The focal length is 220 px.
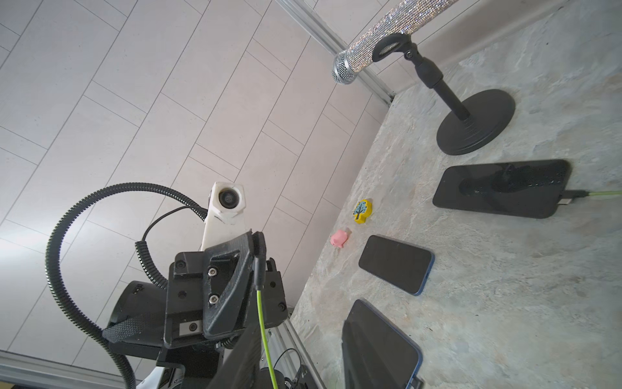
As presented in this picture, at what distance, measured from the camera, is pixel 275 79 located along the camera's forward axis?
2.026 feet

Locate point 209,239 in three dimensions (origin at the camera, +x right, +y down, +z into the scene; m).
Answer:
(-0.099, 0.033, 0.235)

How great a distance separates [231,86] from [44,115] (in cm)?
39.9

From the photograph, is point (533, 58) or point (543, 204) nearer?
point (543, 204)

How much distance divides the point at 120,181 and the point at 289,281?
20.22 inches

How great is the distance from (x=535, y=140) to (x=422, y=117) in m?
0.249

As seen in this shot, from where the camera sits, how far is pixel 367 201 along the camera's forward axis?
1.748ft

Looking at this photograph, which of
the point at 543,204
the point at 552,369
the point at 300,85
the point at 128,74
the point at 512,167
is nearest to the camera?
the point at 552,369

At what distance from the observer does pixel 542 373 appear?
0.204 meters

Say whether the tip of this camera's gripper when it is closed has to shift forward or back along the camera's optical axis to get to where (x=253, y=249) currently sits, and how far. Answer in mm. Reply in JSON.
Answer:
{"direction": "forward", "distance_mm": 51}

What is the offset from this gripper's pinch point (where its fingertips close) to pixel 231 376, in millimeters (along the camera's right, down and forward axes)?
(-22, -3, -30)

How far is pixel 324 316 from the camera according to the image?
502 millimetres

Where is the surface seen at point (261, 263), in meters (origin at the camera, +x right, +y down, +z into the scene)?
(-0.027, 0.036, 0.148)

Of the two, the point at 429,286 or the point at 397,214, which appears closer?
the point at 429,286

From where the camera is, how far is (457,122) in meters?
0.396

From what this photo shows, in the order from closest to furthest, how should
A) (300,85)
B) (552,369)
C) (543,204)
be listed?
(552,369)
(543,204)
(300,85)

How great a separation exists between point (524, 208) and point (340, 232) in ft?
1.124

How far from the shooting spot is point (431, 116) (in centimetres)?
49.0

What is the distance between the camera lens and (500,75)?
1.262 ft

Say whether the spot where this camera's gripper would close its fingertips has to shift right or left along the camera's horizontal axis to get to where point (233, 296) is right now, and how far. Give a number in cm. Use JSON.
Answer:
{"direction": "left", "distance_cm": 5.1}

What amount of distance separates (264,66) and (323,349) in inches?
26.57

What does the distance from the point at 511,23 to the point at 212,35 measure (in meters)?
0.643

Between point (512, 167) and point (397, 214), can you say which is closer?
point (512, 167)

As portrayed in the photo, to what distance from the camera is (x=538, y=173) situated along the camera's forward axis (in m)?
0.269

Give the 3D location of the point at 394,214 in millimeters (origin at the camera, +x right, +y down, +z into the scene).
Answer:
(195, 16, 457)

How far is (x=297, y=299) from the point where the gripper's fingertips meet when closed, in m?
0.656

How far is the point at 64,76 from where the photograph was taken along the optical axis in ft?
1.556
